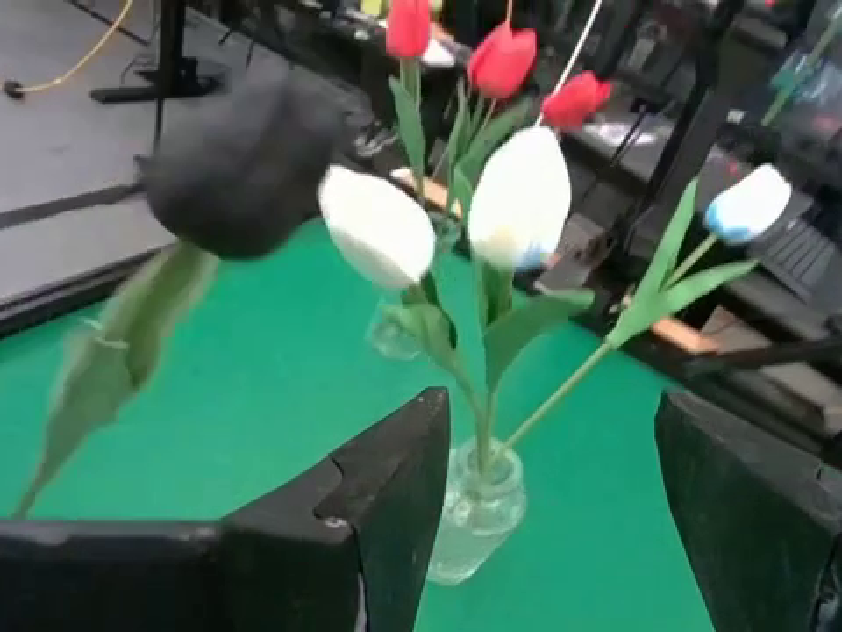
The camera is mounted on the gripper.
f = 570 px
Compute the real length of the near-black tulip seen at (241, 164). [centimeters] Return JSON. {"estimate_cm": 4.5}
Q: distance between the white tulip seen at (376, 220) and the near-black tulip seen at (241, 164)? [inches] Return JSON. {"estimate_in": 2.5}
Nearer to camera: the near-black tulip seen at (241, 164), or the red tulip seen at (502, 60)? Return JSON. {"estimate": "near-black tulip"}
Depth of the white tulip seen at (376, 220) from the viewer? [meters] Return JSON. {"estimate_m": 0.179}
